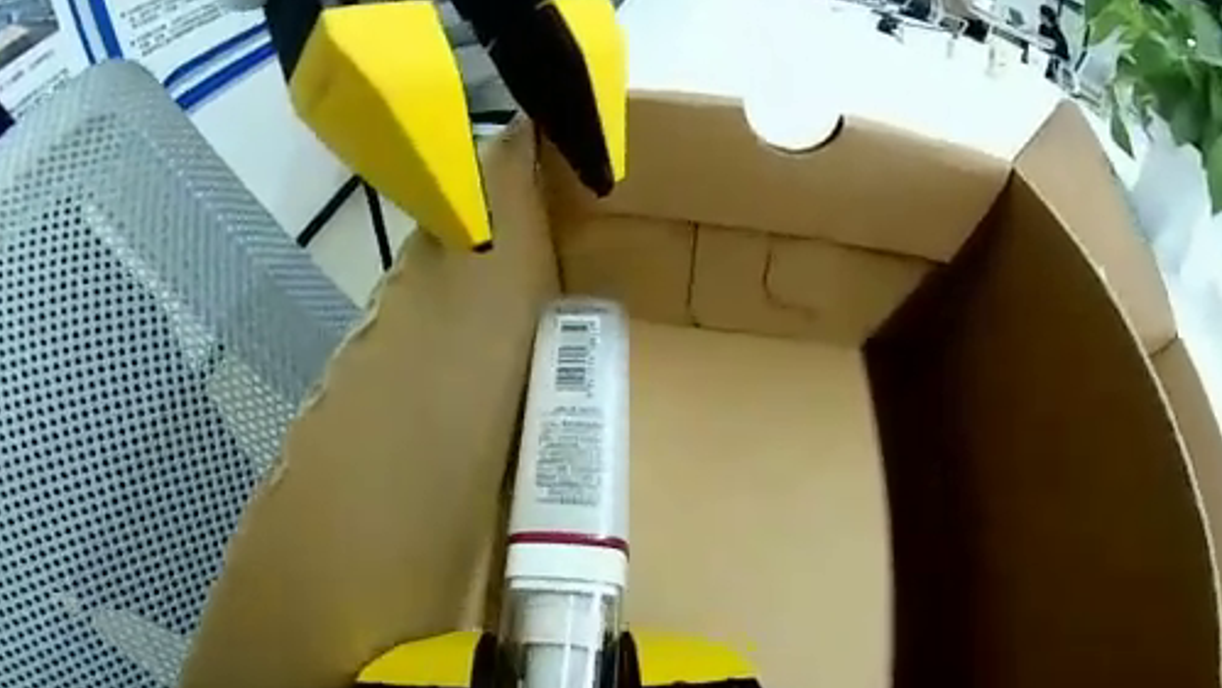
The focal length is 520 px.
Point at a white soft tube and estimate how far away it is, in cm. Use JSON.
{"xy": [559, 630], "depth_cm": 10.8}
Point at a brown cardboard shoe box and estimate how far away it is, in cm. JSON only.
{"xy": [934, 483], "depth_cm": 13.2}
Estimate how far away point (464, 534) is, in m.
0.13
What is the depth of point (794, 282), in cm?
15.6
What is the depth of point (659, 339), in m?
0.18
